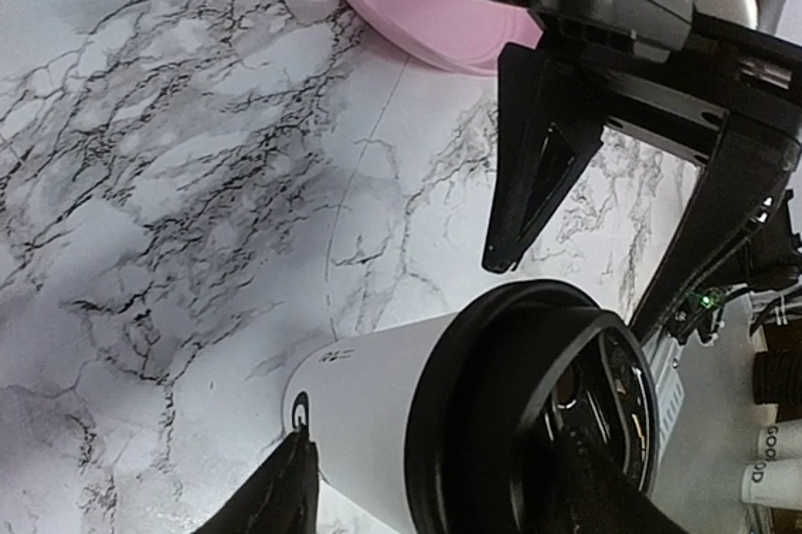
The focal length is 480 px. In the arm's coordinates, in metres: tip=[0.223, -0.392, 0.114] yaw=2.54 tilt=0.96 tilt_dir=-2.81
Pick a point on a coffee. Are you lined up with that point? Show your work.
Coffee: at (380, 424)
Where the gripper would land if it went straight down: (432, 454)
Offset right in the image ~ 0.002 m
Offset up in the image ~ 0.004 m
Image right, in the arm's axes = (cos(yaw), sin(yaw)) = (cos(2.54), sin(2.54)) = (-0.824, 0.566)
Image up, in the arm's axes = (-sin(yaw), cos(yaw)) = (-0.566, -0.824)
Move = offset right * image right + offset up * image up = 0.002 * (-0.824, 0.566) + 0.004 * (-0.566, -0.824) = (-0.004, -0.002) m
New position = tip + move = (0.223, -0.392) + (-0.004, -0.002) = (0.219, -0.394) m
Length of the move = sqrt((-0.004)**2 + (-0.002)**2) = 0.004 m
Lined up (within 0.02 m)? 0.004 < 0.02, so yes
